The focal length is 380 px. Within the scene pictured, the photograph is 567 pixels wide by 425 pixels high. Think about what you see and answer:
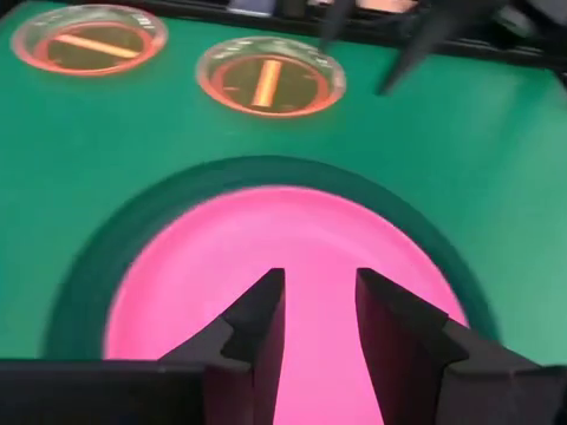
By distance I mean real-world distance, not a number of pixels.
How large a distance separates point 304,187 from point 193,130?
14.7cm

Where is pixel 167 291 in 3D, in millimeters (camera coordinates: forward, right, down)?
(228, -69, 47)

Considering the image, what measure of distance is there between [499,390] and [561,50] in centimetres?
60.2

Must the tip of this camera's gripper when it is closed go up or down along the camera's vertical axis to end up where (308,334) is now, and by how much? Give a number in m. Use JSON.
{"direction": "down", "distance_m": 0.055}

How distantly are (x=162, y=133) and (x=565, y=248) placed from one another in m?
0.365

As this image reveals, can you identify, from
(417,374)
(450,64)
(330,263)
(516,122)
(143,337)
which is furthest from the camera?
(450,64)

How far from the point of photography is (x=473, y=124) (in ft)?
1.347

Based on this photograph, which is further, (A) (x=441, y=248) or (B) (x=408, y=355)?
(A) (x=441, y=248)

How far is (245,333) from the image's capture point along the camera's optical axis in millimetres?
67

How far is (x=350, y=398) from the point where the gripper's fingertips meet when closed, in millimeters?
135

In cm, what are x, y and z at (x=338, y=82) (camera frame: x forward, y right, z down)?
(43.0, 6.2, -14.6)

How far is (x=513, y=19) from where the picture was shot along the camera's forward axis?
511 mm

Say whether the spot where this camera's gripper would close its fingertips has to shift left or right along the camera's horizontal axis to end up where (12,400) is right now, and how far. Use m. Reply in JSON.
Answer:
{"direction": "left", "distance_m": 0.036}

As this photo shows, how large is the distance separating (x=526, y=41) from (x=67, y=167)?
57.2cm

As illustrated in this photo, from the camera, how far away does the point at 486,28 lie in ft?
1.714

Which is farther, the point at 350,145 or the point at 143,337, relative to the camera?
the point at 350,145

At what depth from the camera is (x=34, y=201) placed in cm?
29.6

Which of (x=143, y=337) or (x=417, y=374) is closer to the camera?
(x=417, y=374)

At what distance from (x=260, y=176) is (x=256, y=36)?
0.945 ft

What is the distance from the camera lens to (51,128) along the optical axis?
0.347m

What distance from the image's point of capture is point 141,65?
0.420m

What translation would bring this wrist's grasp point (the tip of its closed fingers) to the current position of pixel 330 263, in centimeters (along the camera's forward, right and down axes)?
(15.6, 2.2, 1.5)

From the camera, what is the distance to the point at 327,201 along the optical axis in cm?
26.7

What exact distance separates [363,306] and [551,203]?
339mm

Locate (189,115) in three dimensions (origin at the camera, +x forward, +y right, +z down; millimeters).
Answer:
(375, -92, -95)

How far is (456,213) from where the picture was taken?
1.076ft

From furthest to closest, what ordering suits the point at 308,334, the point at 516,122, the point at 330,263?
1. the point at 516,122
2. the point at 330,263
3. the point at 308,334
